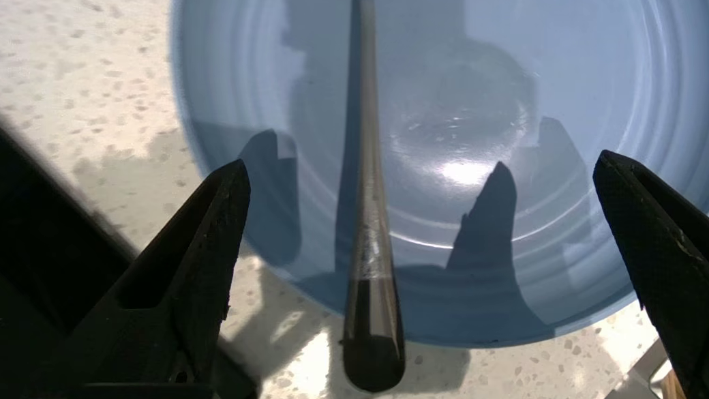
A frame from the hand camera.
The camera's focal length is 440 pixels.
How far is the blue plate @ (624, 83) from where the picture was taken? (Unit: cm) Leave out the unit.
16.3
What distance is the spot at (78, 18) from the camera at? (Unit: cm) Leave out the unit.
17.1
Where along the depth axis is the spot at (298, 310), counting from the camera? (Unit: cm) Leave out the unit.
16.9
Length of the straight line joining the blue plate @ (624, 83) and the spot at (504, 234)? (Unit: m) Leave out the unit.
0.075
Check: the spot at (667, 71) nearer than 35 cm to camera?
Yes.
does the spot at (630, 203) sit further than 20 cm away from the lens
No.
